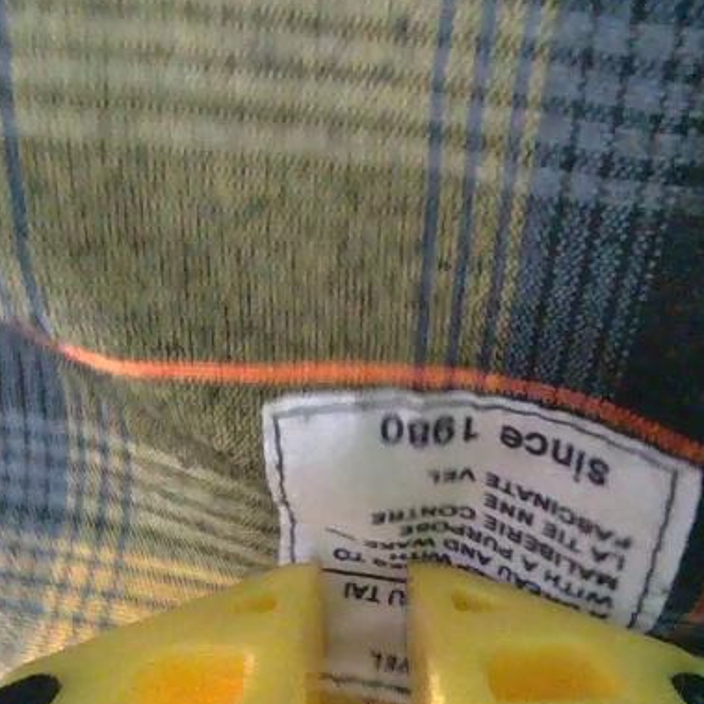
In this image, how far are the gripper's fingertips from the plaid at x=325, y=147?
A: 0.059 m B: 0.028 m
A: 0.059 m
